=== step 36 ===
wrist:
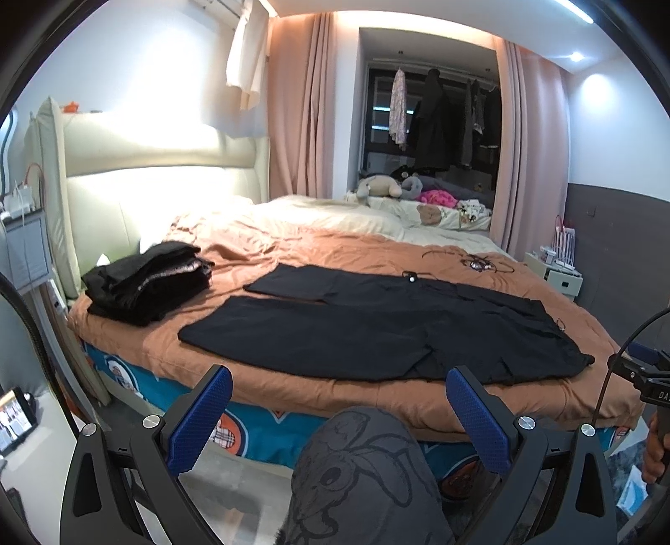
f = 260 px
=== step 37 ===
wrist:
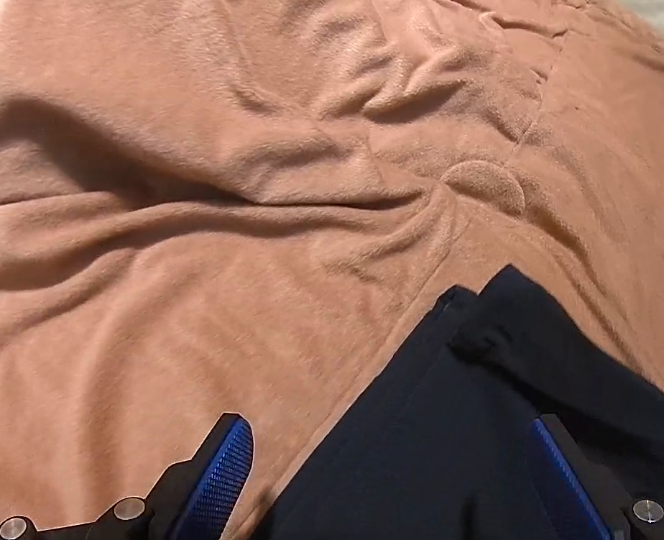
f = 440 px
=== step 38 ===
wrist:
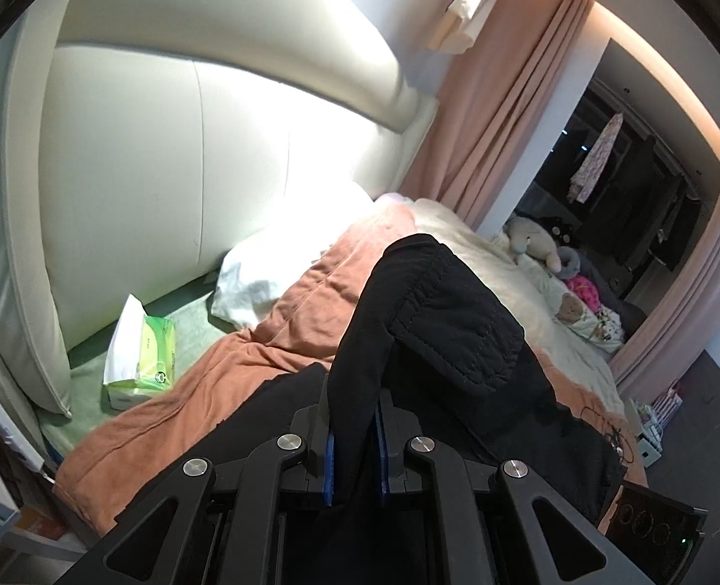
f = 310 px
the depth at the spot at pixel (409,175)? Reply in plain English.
The scene depth at the spot at pixel (409,175) is 1549 mm.
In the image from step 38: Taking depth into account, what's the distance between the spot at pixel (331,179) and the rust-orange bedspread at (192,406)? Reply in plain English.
As the crow flies, the spot at pixel (331,179) to the rust-orange bedspread at (192,406) is 644 mm.
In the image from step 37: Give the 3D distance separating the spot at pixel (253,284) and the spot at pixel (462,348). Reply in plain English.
As the crow flies, the spot at pixel (253,284) to the spot at pixel (462,348) is 102 mm.
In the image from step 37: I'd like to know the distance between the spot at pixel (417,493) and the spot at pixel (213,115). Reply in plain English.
The spot at pixel (417,493) and the spot at pixel (213,115) sit about 194 mm from each other.
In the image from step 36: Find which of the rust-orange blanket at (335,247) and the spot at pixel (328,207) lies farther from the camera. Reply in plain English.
Comparing the spot at pixel (328,207) and the rust-orange blanket at (335,247), the more distant object is the spot at pixel (328,207).
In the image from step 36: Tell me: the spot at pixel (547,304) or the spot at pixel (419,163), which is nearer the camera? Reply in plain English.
From the camera's viewpoint, the closer of the spot at pixel (547,304) and the spot at pixel (419,163) is the spot at pixel (547,304).
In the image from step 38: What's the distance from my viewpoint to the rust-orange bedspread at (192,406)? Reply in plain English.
From where the picture was taken, the rust-orange bedspread at (192,406) is about 326 mm away.
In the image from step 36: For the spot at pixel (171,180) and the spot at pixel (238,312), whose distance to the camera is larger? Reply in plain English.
Out of the spot at pixel (171,180) and the spot at pixel (238,312), the one further from the camera is the spot at pixel (171,180).
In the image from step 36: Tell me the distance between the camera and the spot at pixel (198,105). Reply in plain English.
The estimated depth of the spot at pixel (198,105) from the camera is 998 mm.
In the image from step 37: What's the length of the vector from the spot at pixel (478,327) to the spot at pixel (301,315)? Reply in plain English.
The straight-line distance between the spot at pixel (478,327) and the spot at pixel (301,315) is 80 mm.
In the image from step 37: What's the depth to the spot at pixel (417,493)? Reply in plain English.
The spot at pixel (417,493) appears at a camera distance of 160 mm.
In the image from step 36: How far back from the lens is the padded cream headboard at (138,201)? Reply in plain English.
The camera sees the padded cream headboard at (138,201) at a depth of 794 mm.
